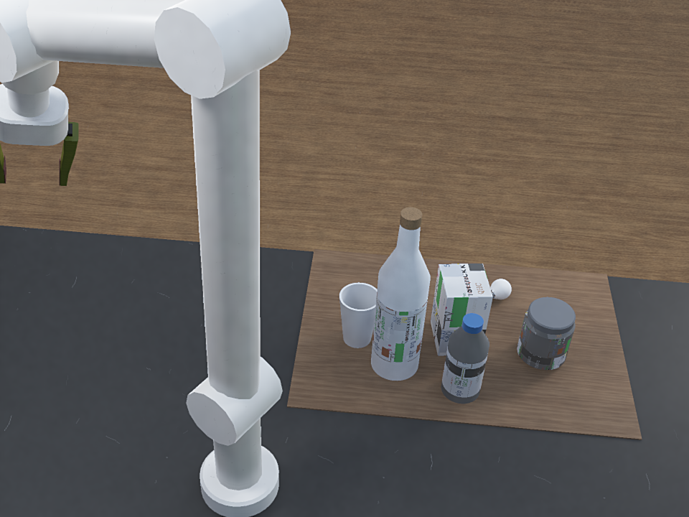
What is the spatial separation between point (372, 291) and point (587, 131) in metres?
2.283

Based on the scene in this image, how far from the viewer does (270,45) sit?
2.559ft

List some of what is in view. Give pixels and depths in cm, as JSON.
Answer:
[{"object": "bottle", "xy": [401, 304], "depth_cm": 128.3}, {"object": "box", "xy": [458, 299], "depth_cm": 135.5}]

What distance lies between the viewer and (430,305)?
1.524 m

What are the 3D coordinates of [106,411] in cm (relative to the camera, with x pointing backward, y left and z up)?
(-132.4, 35.5, -22.9)

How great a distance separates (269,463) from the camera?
122.2cm

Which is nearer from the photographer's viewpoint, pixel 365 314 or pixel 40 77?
pixel 40 77

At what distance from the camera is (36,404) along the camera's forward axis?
1.329m

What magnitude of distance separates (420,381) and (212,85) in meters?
0.754

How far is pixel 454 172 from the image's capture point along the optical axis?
3.196 metres

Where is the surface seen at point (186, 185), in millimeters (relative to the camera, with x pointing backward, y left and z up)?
(-3071, 548, 252)

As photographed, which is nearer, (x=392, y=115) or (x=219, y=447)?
(x=219, y=447)

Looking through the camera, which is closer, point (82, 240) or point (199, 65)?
point (199, 65)

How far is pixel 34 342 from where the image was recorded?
1424 mm

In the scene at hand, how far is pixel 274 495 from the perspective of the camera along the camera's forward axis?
1.210m

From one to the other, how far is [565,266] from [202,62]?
7.341 feet

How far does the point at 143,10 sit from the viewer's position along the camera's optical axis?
0.785 metres

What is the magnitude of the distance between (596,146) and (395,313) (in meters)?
2.309
